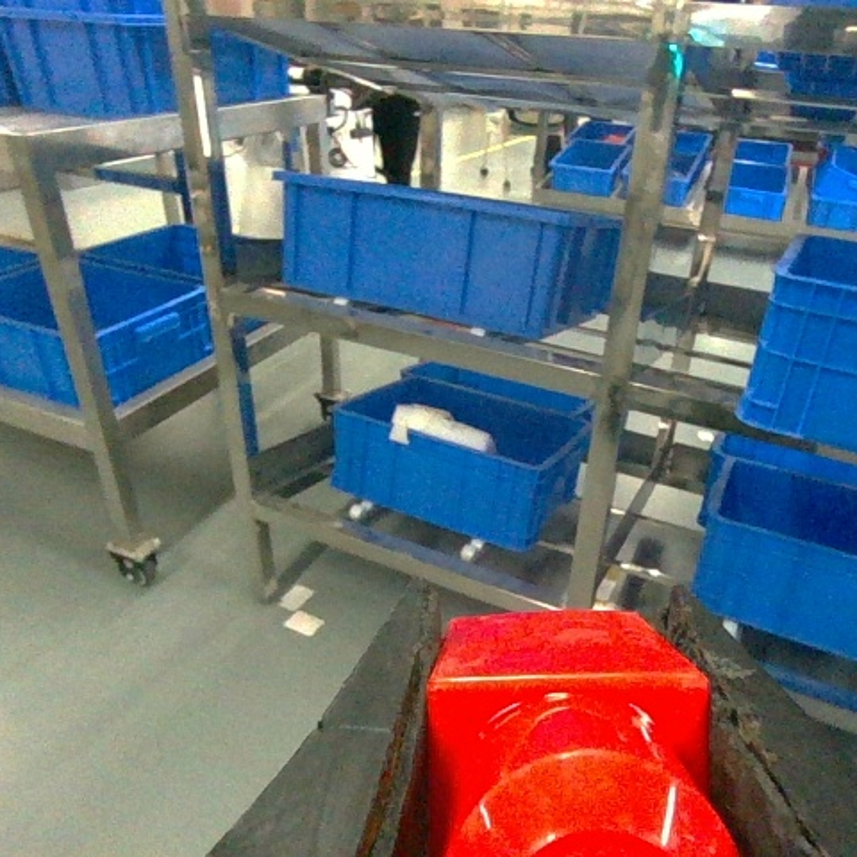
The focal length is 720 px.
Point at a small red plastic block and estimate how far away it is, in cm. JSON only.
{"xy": [570, 715], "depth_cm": 7.5}
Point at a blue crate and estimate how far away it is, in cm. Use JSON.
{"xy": [495, 499], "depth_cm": 123.1}
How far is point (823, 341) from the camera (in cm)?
69.7
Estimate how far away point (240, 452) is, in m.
1.283
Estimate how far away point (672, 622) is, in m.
0.098
